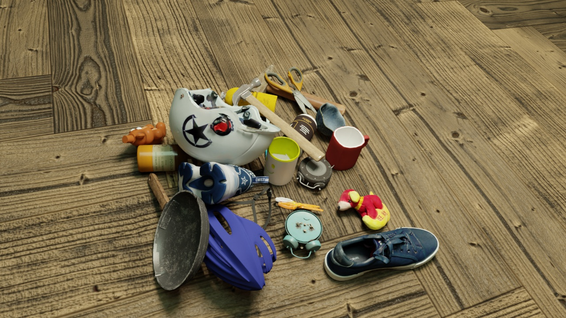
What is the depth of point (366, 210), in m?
1.002
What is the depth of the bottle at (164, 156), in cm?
103.6
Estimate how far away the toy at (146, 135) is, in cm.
105.2
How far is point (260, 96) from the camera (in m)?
1.179
